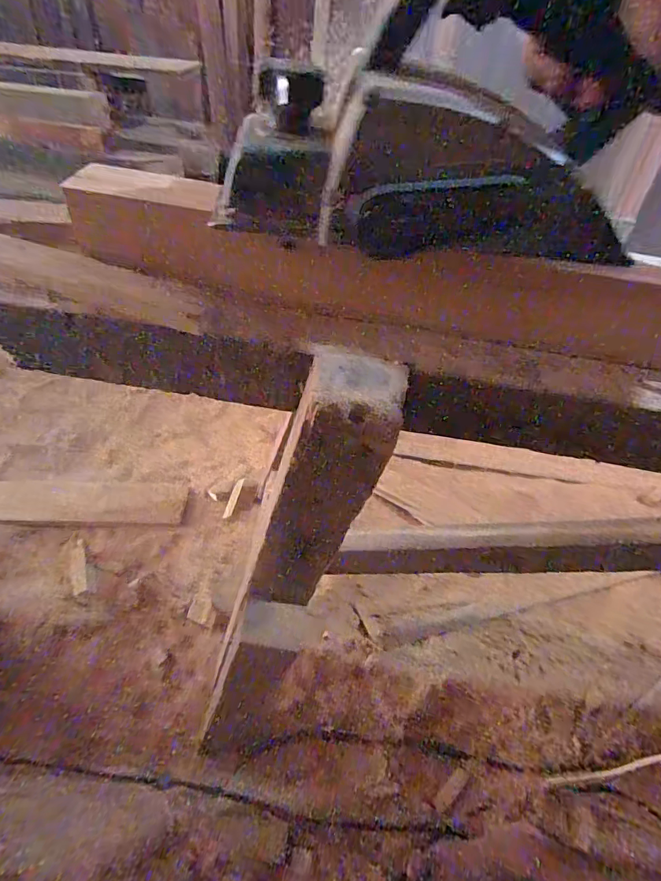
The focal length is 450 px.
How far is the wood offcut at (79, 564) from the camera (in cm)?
106.3
